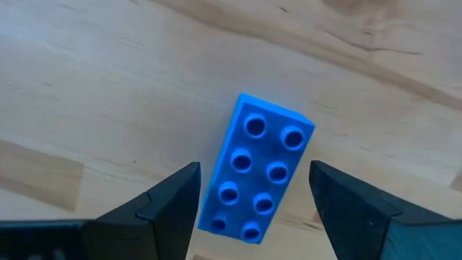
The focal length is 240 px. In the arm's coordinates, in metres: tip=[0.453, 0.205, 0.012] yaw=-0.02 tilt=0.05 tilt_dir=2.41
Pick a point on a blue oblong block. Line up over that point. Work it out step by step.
Blue oblong block: at (270, 131)
Going straight down, the gripper lands at: (258, 171)
Gap right in the picture: about 0.004 m
Gap up in the picture: about 0.023 m
Picture right, in the arm's axes = (cos(yaw), sin(yaw)) = (cos(-0.02), sin(-0.02)) = (1.000, -0.020)
Picture up, in the arm's axes = (-sin(yaw), cos(yaw)) = (0.020, 1.000)
Move = gap right * picture right + gap up * picture up = 0.004 * (1.000, -0.020) + 0.023 * (0.020, 1.000) = (0.004, 0.023) m
New position = tip + move = (0.453, 0.205) + (0.004, 0.023) = (0.457, 0.228) m
Distance to move = sqrt(0.004^2 + 0.023^2) = 0.023 m
Lined up already (within 0.02 m)? 0.023 >= 0.02, so no
